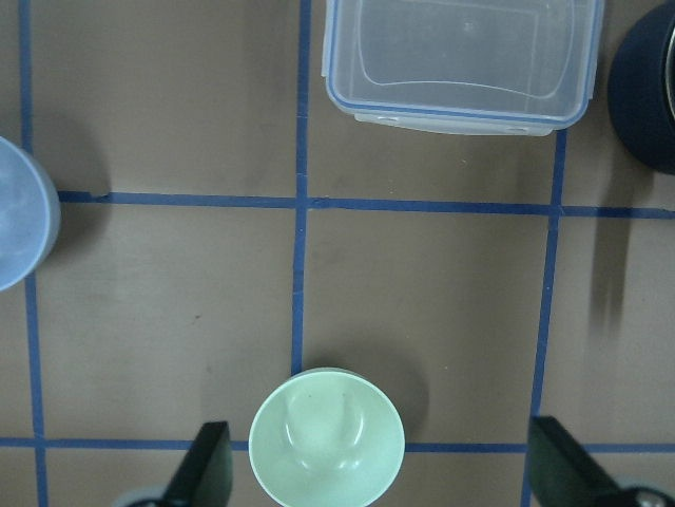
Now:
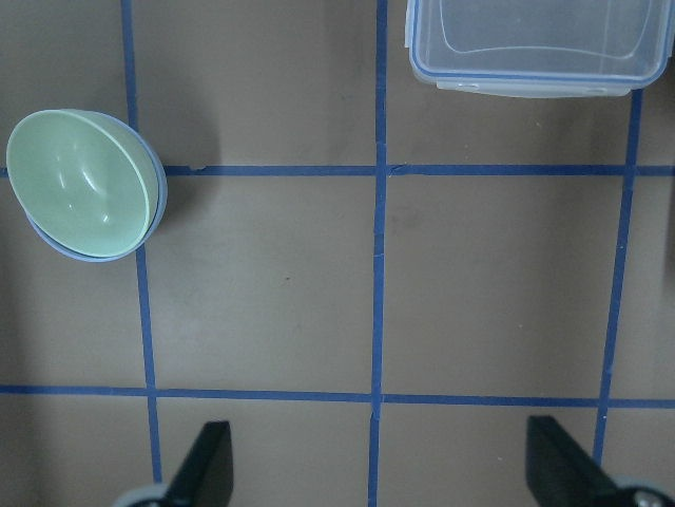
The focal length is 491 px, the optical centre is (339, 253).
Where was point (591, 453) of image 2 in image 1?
[518, 502]
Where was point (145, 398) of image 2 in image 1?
[32, 450]
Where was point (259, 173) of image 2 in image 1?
[168, 202]
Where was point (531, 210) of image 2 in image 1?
[456, 249]
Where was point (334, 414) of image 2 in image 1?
[248, 466]
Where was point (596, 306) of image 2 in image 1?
[522, 349]
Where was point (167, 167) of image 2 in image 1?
[62, 192]
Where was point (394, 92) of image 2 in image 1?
[316, 121]
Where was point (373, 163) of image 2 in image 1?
[293, 195]
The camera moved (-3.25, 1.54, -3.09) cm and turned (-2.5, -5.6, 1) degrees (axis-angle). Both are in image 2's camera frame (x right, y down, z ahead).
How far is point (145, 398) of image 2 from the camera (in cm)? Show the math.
In image 1: (32, 450)
Lens distortion: small
Without the rotation = (32, 450) rotated by (2.5, 5.6, -1) degrees = (102, 421)
Parallax in x = 102 - 145 = -43 px
Pixels from centre = 102 - 339 = -237 px
Depth = (focal length × move right - pixels from centre × move ahead) / parallax = (491 × (-3.25) - (-237) × (-3.09)) / (-43) = (-1595.75 - 732.33) / (-43) = -2328.08 / (-43) = 54.1 cm
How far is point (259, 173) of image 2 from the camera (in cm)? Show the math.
In image 1: (168, 202)
Lens distortion: small
Without the rotation = (168, 202) rotated by (2.5, 5.6, -1) degrees = (218, 185)
Parallax in x = 218 - 259 = -41 px
Pixels from centre = 218 - 339 = -121 px
Depth = (focal length × move right - pixels from centre × move ahead) / parallax = (491 × (-3.25) - (-121) × (-3.09)) / (-41) = (-1595.75 - 373.89) / (-41) = -1969.64 / (-41) = 48.0 cm
